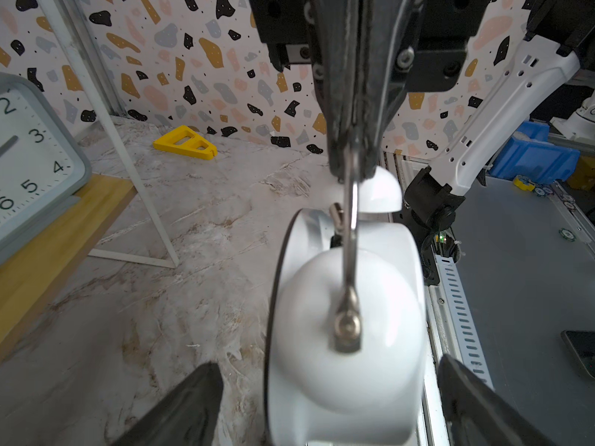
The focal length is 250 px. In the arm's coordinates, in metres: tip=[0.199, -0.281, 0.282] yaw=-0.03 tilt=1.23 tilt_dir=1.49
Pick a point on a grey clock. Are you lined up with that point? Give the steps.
Grey clock: pixel (34, 164)
Going straight down, the gripper lands: below the picture
Error right in the picture ≈ -0.258 m
Error up in the picture ≈ 0.164 m
Picture right, in the arm's axes = (cos(yaw), sin(yaw)) = (cos(-0.03), sin(-0.03)) = (1.000, -0.030)
Picture up, in the arm's axes = (-sin(yaw), cos(yaw)) = (0.030, 1.000)
Move = error right × picture right + error up × picture up = -0.258 × (1.000, -0.030) + 0.164 × (0.030, 1.000) = (-0.253, 0.172) m
New position = tip + move = (0.199, -0.281) + (-0.253, 0.172) = (-0.054, -0.109) m
Length of the move = √((-0.253)² + 0.172²) = 0.306 m
Lined up (within 0.02 m)? 0.306 ≥ 0.02, so no
